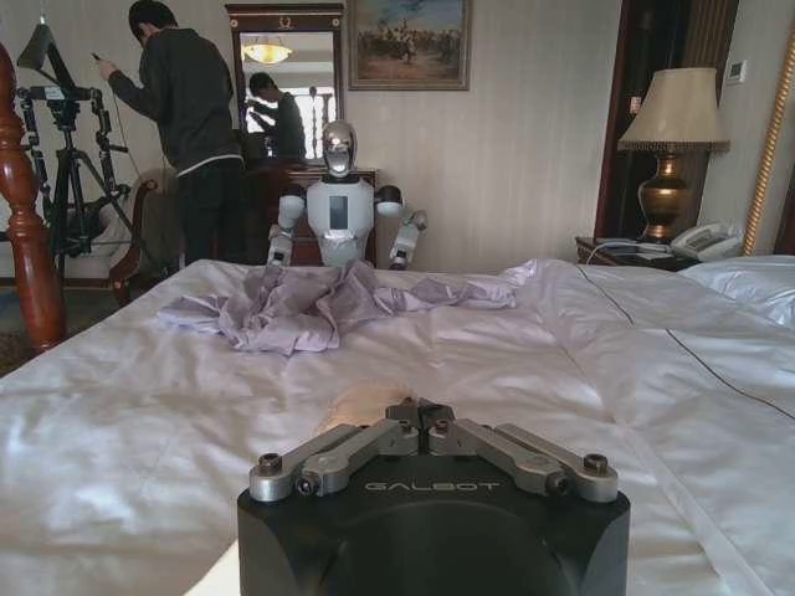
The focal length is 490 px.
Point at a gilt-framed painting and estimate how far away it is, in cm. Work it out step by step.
Position in the image: (410, 44)
Edge pixels: (350, 45), (468, 45)
Span in pixels = 468 - 350 = 118 px
Physical span ≈ 77.3 cm
Distance = focal length · physical span / span in pixels = 490 · 77.3 / 118 = 321.0 cm
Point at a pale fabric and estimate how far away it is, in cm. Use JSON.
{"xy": [137, 427], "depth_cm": 66.5}
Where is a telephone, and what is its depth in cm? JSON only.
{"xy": [713, 241], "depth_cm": 187.1}
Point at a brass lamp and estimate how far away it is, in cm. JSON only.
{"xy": [675, 123], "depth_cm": 197.3}
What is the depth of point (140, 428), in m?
0.662
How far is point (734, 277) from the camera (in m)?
1.417
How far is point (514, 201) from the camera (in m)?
3.475
